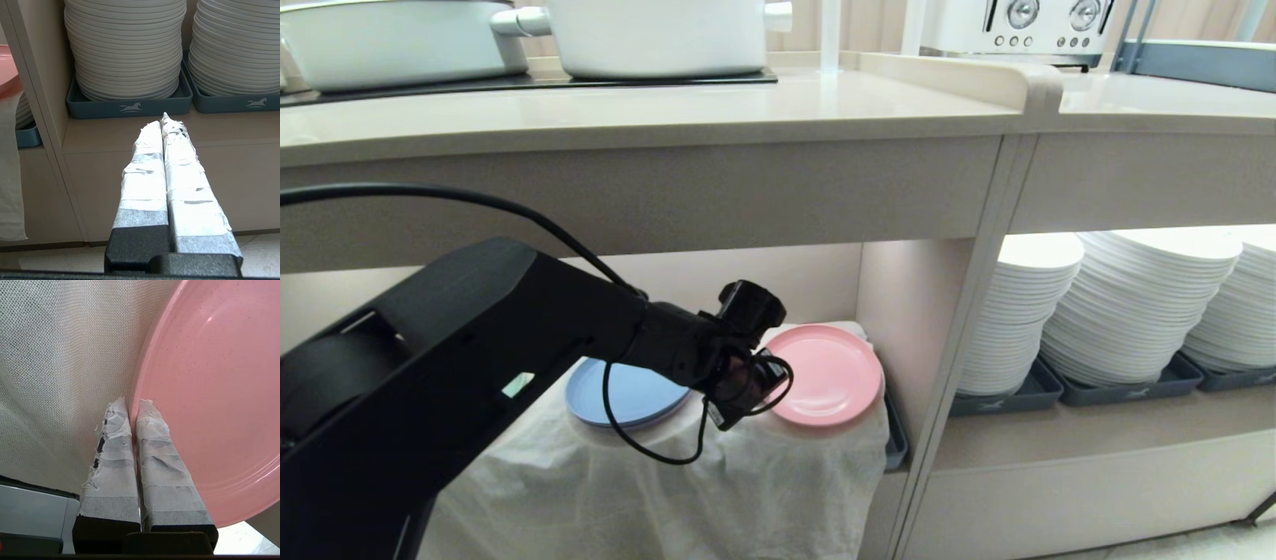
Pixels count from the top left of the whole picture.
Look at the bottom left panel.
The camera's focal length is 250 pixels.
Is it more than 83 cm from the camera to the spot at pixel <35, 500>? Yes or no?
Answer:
No.
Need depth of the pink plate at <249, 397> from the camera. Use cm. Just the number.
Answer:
19.3
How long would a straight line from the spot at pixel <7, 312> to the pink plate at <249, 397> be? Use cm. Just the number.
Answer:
16.6
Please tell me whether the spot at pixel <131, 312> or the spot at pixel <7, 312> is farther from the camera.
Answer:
spot at pixel <131, 312>
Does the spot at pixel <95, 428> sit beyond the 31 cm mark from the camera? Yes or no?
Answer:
No.
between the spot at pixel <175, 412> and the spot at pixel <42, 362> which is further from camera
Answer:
spot at pixel <175, 412>
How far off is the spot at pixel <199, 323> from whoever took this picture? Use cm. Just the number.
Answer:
14.6
